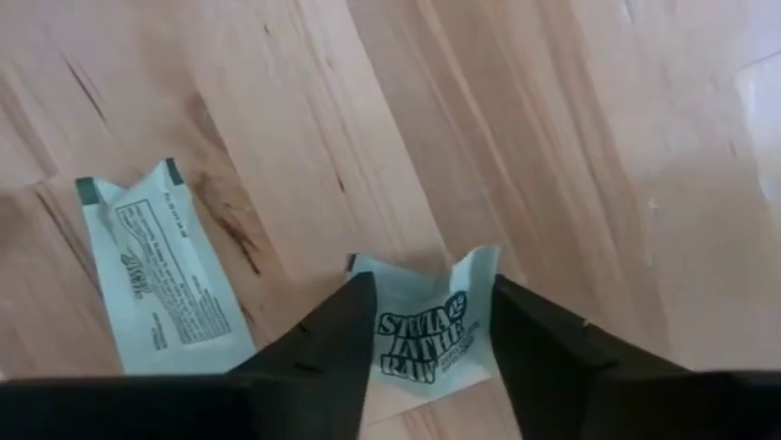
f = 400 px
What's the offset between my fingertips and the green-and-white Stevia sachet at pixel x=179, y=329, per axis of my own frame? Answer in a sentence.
Go 0.076 m left, 0.016 m down and 0.003 m forward.
